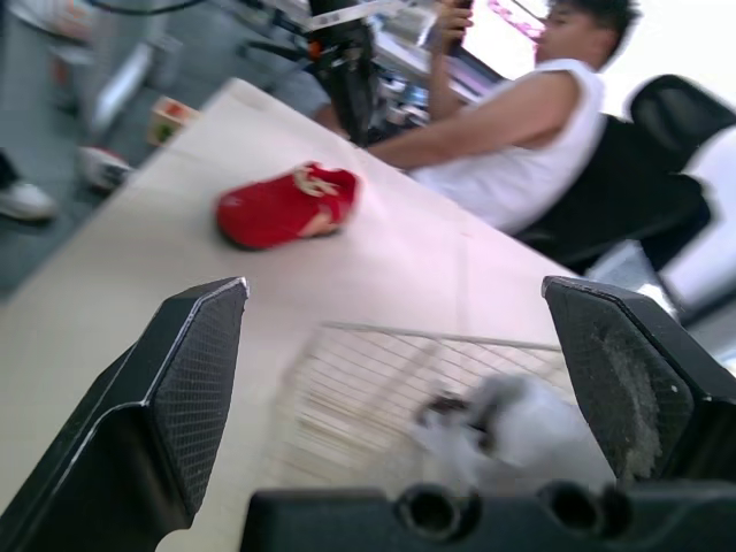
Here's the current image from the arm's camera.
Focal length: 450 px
**what depth is point (132, 480) at
(A) 6.1cm
(B) 10.4cm**
(A)

**How far away does point (299, 461) sit from the point where this was shot?
(A) 91.4cm
(B) 18.6cm
(C) 53.7cm
(D) 31.6cm**
(D)

**Given point (656, 262) and point (215, 450), return the one closer to the camera.
(A) point (215, 450)
(B) point (656, 262)**
(A)

